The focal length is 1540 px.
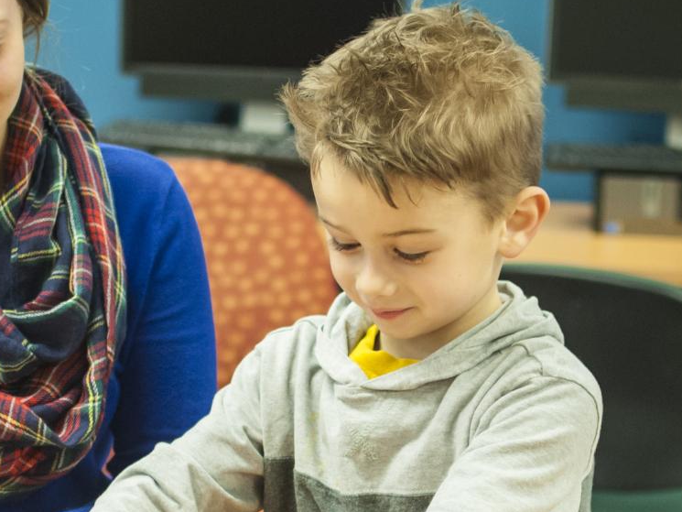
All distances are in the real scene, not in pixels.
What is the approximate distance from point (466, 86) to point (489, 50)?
50 millimetres

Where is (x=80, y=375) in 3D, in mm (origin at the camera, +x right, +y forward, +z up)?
(-249, 1451, -113)

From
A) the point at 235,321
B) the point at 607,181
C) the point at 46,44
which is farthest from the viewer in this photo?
the point at 607,181

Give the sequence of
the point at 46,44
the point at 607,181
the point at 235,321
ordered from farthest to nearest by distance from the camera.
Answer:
the point at 607,181 > the point at 235,321 > the point at 46,44

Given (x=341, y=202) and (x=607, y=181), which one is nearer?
(x=341, y=202)

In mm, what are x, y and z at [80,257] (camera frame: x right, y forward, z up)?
(-245, 1432, -1)

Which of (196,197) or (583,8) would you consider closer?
(196,197)

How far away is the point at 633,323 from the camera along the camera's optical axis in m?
2.35

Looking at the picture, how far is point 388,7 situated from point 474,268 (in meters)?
2.41

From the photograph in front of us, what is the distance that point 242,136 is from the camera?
3453mm

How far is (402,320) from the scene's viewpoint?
117cm

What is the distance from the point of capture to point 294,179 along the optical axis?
132 inches

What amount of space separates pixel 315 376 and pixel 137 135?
225 centimetres

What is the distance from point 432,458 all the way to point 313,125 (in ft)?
0.89

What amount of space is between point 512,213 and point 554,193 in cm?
270

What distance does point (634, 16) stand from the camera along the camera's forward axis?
11.7ft

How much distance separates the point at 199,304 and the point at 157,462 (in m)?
0.31

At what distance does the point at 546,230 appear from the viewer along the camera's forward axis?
3395 millimetres

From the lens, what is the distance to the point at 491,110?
3.81 ft

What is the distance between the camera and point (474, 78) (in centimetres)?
117

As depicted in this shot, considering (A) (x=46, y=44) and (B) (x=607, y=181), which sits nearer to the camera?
(A) (x=46, y=44)

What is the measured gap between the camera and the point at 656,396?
7.85ft

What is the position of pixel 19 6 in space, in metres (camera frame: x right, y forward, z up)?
(-0.30, 1.45, 0.24)
